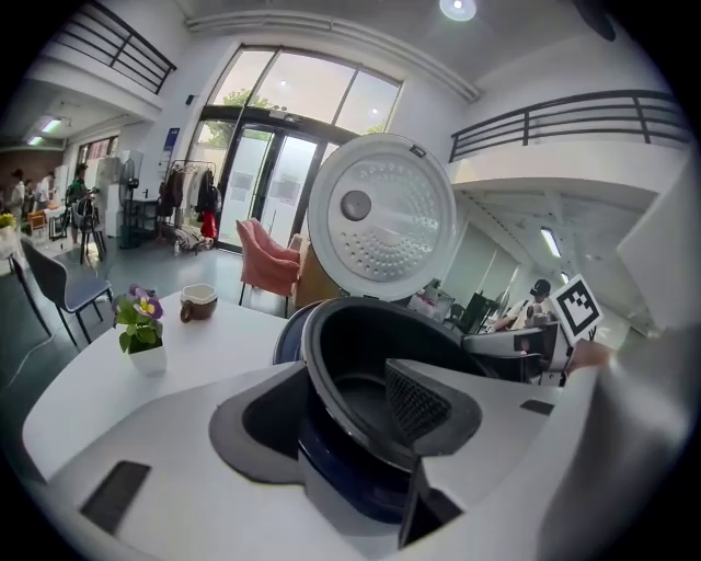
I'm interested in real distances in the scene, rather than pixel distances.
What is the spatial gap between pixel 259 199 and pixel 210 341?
3.012 meters

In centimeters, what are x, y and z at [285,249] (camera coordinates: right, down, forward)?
(-73.0, -38.5, 193.9)

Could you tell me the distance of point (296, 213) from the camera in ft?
9.042

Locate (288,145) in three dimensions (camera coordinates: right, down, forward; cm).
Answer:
(-97.5, -235.3, 230.7)

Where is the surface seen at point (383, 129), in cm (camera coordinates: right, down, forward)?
(72.1, -279.7, 238.4)

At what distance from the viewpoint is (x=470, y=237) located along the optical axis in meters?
3.173

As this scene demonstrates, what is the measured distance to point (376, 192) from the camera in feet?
0.762

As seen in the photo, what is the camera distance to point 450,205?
25.8 cm

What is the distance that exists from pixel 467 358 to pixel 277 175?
3286mm

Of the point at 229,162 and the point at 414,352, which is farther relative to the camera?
the point at 229,162

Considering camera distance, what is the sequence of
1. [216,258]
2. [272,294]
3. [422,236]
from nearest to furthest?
[422,236] < [272,294] < [216,258]

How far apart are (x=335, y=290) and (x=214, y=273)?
5.582ft

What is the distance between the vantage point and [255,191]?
249.8cm

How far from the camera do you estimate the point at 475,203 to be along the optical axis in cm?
280.6

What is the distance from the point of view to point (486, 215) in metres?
2.993

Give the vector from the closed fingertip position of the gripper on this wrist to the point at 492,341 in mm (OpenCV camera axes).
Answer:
(170, 20, 43)

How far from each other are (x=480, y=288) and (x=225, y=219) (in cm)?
621.7

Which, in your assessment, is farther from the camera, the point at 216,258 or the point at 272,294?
the point at 216,258

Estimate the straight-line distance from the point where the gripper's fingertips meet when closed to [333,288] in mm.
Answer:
1948

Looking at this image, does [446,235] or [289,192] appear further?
[289,192]

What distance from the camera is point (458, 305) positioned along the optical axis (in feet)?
10.778

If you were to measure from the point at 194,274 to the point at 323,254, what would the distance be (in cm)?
241.9

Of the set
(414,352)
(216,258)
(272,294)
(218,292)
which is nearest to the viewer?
(414,352)

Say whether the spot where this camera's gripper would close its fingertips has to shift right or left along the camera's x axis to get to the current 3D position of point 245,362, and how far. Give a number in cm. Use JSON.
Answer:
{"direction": "left", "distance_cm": 21.6}

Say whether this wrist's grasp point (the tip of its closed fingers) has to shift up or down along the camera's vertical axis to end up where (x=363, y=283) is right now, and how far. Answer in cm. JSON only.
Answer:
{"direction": "up", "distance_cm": 4.9}

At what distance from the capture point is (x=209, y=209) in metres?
2.086

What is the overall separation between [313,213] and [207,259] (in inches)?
116.91
